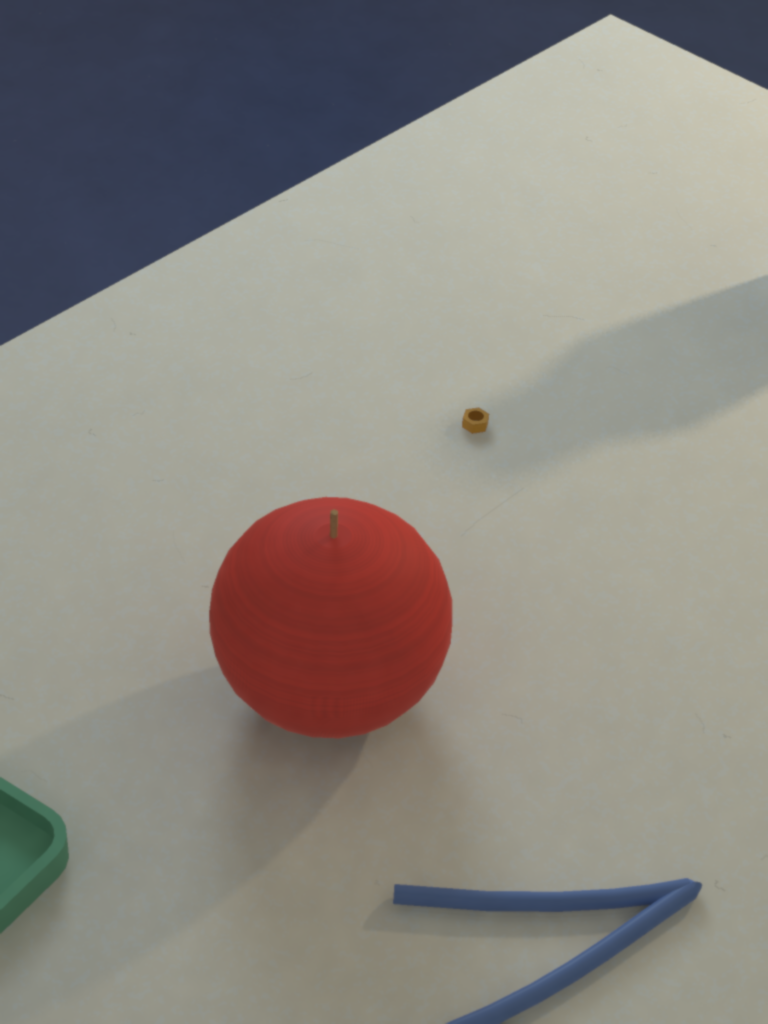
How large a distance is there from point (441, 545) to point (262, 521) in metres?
0.109

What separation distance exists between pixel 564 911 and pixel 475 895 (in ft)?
0.094

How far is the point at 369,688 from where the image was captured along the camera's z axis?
2.125 feet

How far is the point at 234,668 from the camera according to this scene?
659mm

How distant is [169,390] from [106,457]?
4.6 cm

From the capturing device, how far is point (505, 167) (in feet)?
3.105

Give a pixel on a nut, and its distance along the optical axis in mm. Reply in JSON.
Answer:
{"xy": [476, 424], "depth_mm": 804}

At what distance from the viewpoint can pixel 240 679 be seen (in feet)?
2.163

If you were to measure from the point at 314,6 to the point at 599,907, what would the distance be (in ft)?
5.895

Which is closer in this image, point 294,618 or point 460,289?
point 294,618

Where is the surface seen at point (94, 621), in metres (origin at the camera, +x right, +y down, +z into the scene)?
(-0.103, 0.039, 0.725)

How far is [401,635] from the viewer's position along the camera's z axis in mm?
647

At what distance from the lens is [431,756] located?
0.686 metres

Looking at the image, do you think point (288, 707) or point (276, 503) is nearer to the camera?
point (288, 707)

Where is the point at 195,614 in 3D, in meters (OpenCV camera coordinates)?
(-0.067, 0.037, 0.730)

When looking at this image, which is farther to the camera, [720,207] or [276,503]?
[720,207]

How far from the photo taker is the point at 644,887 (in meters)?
0.642

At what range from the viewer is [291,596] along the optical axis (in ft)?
2.109
